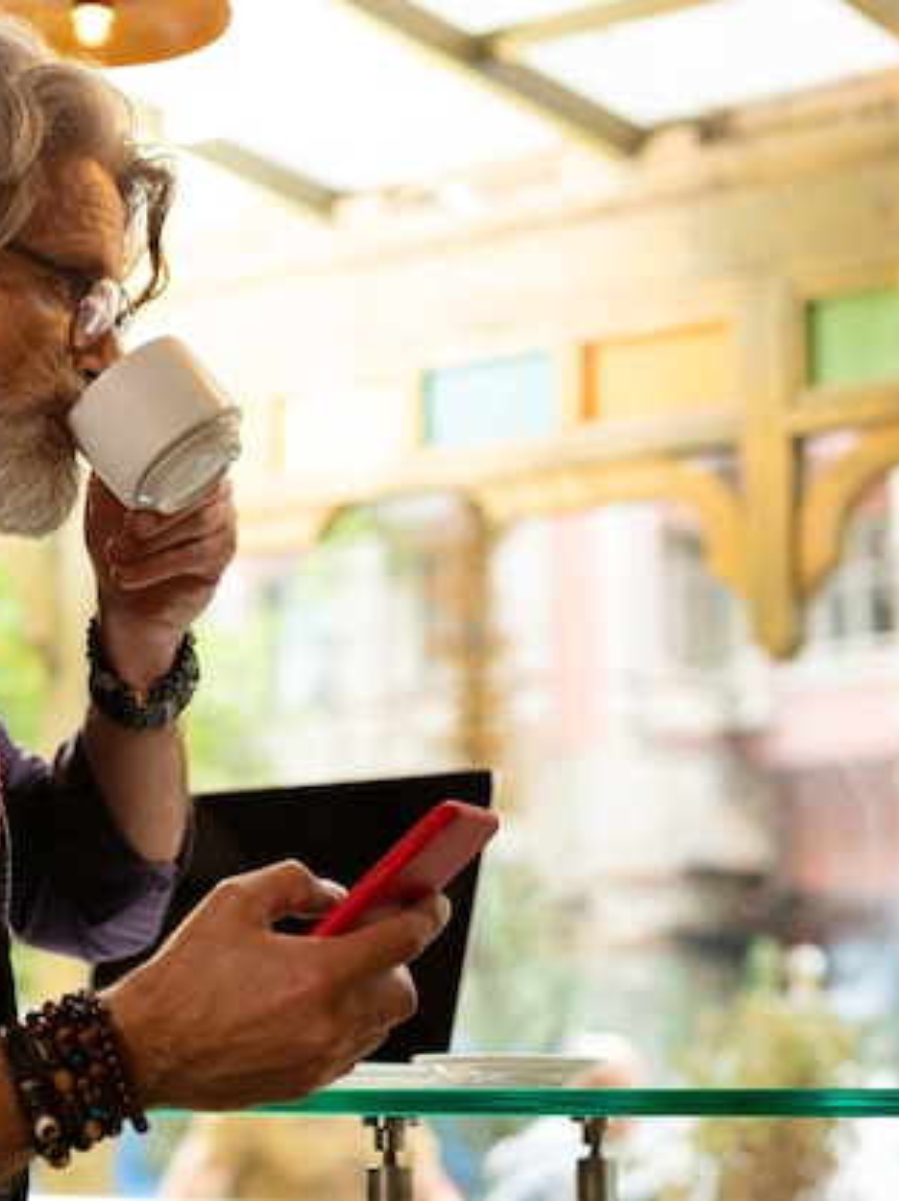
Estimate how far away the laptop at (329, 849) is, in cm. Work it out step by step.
Edge pixels: (94, 968), (464, 968)
Real size ≈ 26.5 cm
Size in the image = 464 - 94 = 370 px
Focal length ≈ 2300 px
Distance = focal length * real size / size in the image = 2300 * 26.5 / 370 = 164.7 cm
